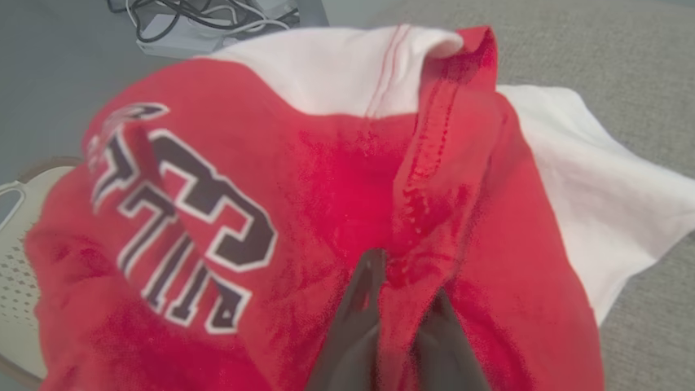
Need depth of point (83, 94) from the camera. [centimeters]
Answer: Estimated at 93.8 cm.
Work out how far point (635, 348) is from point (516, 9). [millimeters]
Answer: I'd say 200 mm.
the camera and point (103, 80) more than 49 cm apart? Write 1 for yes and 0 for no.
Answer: 1
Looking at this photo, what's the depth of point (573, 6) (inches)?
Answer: About 8.9 in.
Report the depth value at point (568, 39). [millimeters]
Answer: 207 mm.
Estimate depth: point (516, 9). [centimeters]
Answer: It's roughly 23.4 cm from the lens.
